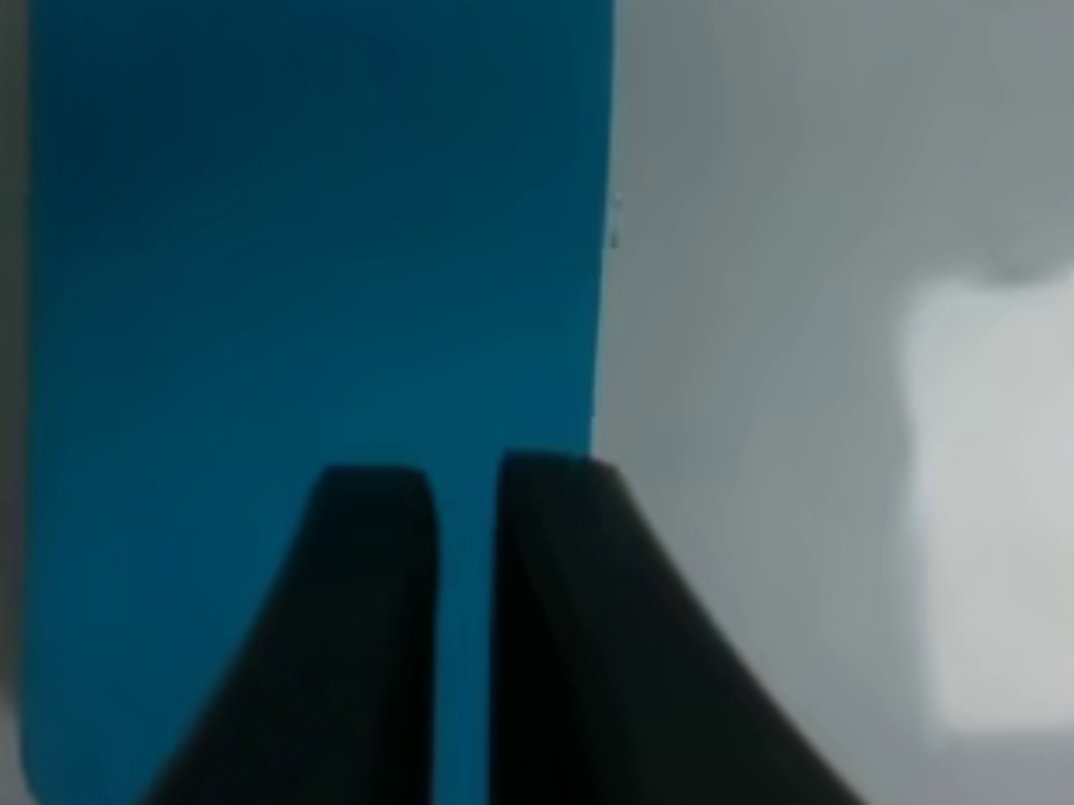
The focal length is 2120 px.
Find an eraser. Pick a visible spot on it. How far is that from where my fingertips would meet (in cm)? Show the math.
Where the fingertips would meet: at (450, 669), depth ~ 12.0 cm
Eraser: at (323, 71), depth ~ 18.3 cm
Ahead = object depth - fingertip depth = 18.3 - 12.0 = 6.3 cm
Right of the fingertips ~ -1.0 cm
Down from the fingertips ~ -3.6 cm
Distance = sqrt(ahead**2 + right**2 + down**2) = sqrt(6.3**2 + (-1.0)**2 + (-3.6)**2) = 7.3 cm
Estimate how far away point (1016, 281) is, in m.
0.215
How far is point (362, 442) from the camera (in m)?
0.187
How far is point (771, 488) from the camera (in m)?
0.216
